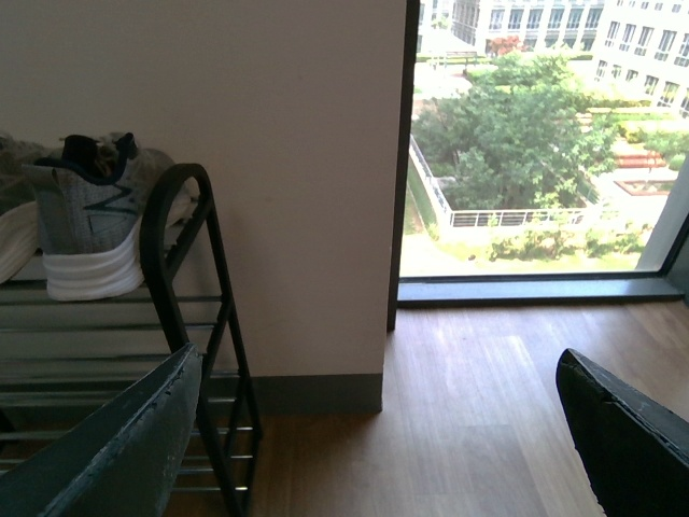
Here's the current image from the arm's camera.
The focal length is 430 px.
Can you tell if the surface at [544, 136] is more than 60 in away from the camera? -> nope
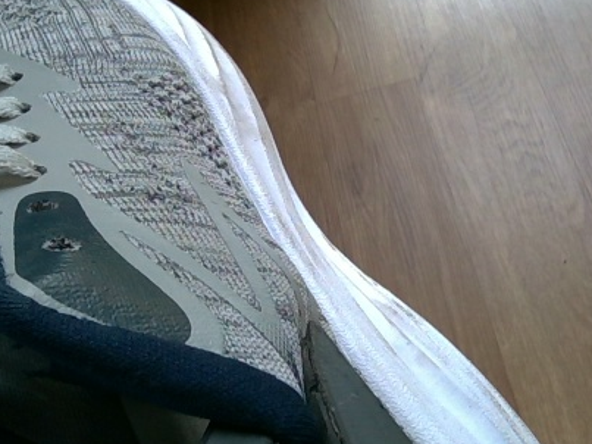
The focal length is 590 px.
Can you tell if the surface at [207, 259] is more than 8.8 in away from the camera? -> nope
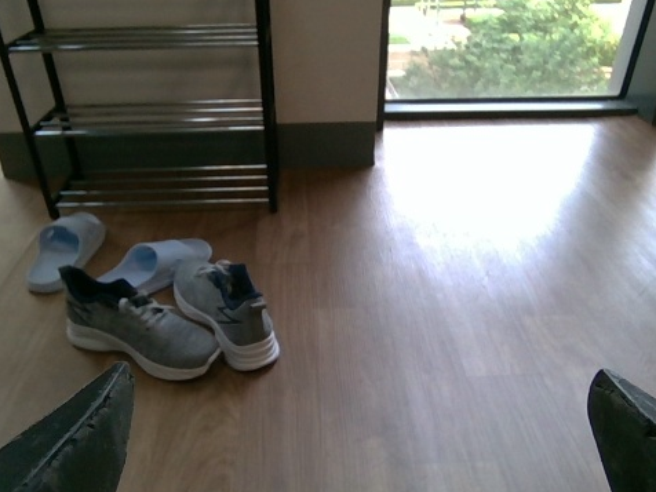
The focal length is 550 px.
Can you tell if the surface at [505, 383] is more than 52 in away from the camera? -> nope
